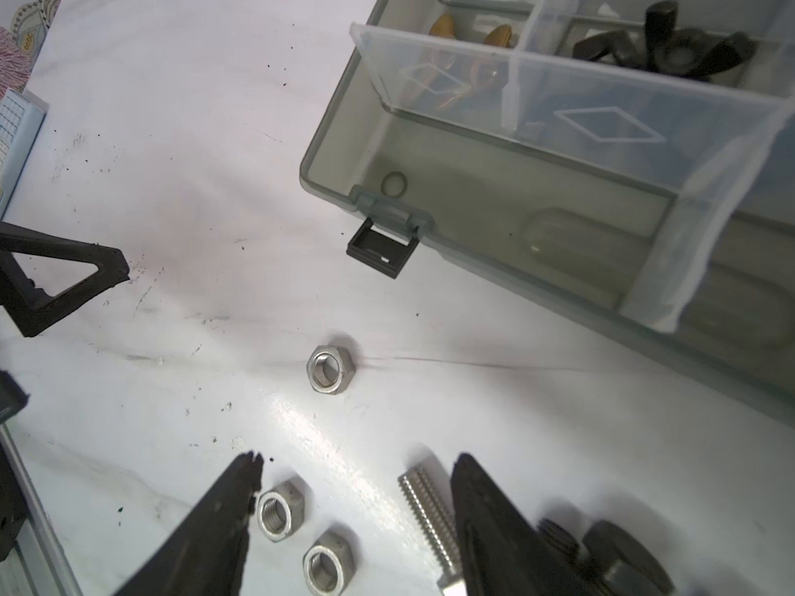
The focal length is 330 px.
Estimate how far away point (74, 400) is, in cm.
29.2
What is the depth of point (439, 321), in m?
0.174
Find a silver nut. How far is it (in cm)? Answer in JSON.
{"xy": [331, 369], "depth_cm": 19.2}
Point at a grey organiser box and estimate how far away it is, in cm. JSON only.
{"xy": [579, 218], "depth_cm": 15.2}
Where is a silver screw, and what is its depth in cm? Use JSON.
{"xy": [430, 512], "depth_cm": 14.9}
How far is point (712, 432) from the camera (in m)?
0.126
